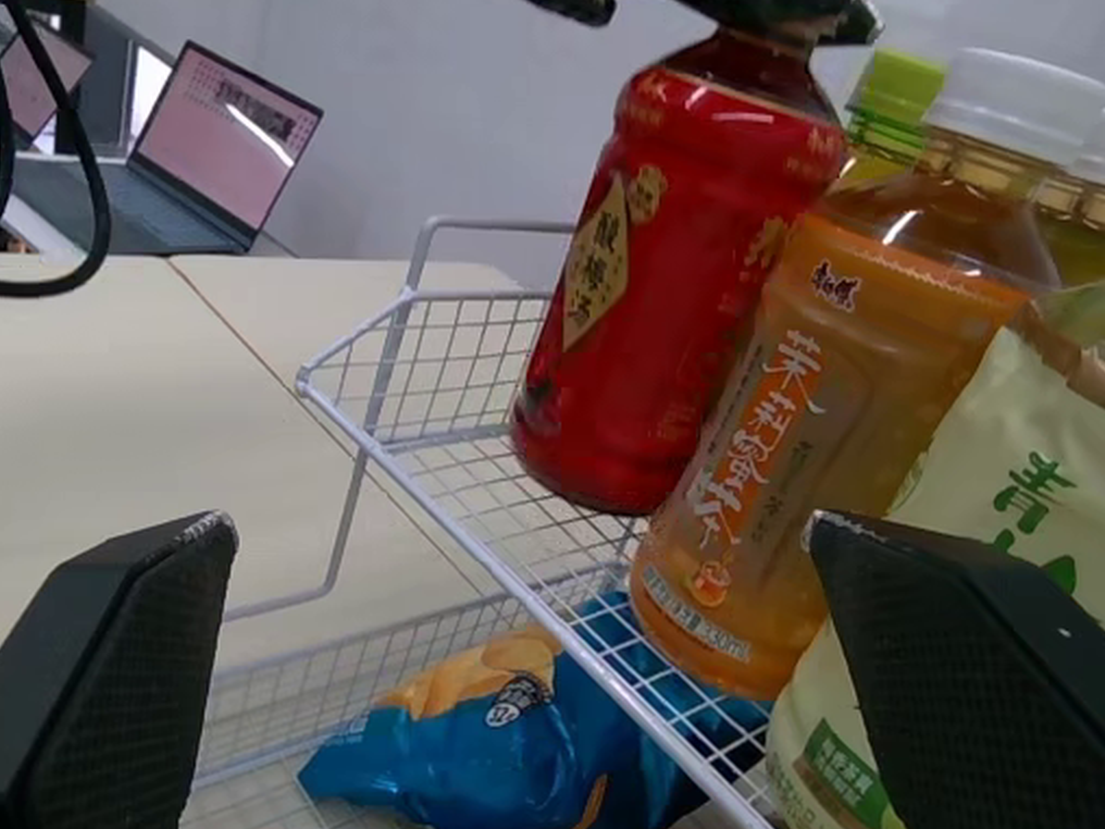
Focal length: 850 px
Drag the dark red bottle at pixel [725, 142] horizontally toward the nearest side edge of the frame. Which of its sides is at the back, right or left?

Left.

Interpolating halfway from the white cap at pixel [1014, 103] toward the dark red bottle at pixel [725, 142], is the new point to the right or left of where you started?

Left.

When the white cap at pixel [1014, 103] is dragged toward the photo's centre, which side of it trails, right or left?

Right.

